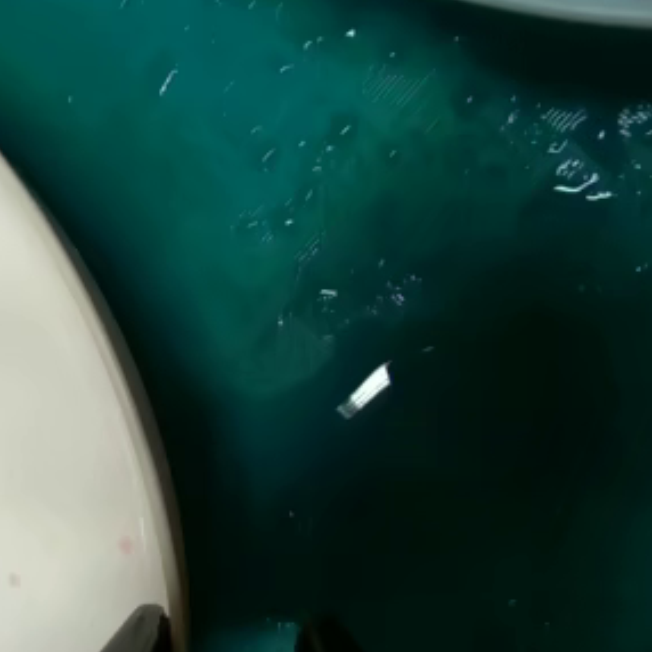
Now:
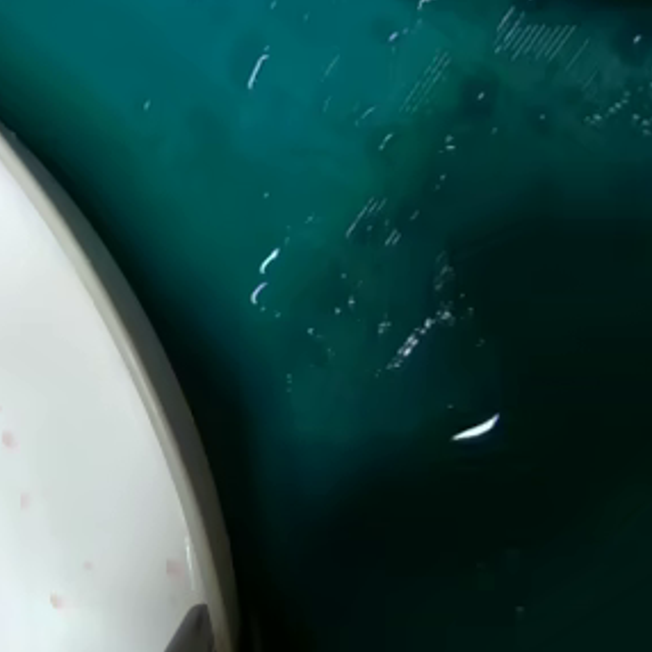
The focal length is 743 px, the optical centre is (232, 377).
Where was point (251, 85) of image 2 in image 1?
[162, 93]
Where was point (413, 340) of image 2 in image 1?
[284, 318]
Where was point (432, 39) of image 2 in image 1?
[312, 76]
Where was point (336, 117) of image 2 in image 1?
[230, 130]
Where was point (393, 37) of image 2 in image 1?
[282, 69]
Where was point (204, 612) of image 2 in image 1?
on the gripper
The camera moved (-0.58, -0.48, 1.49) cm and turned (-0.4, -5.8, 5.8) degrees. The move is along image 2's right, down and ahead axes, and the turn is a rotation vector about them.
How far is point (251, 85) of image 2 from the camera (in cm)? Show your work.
Same point in image 1: (162, 93)
Lens distortion: small
Without the rotation = (162, 93) rotated by (0.4, 5.8, -5.8) degrees = (209, 94)
Disparity in x = 209 - 251 = -42 px
Pixels from centre = 209 - 232 = -23 px
Depth = (focal length * move right - pixels from centre * move ahead) / disparity = (743 * (-0.58) - (-23) * 1.49) / (-42) = (-430.94 - (-34.27)) / (-42) = -396.67 / (-42) = 9.4 cm
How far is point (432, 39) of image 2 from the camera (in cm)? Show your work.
Same point in image 1: (312, 76)
Lens distortion: small
Without the rotation = (312, 76) rotated by (0.4, 5.8, -5.8) degrees = (358, 55)
Disparity in x = 358 - 432 = -74 px
Pixels from centre = 358 - 232 = 126 px
Depth = (focal length * move right - pixels from centre * move ahead) / disparity = (743 * (-0.58) - 126 * 1.49) / (-74) = (-430.94 - 187.74) / (-74) = -618.68 / (-74) = 8.4 cm
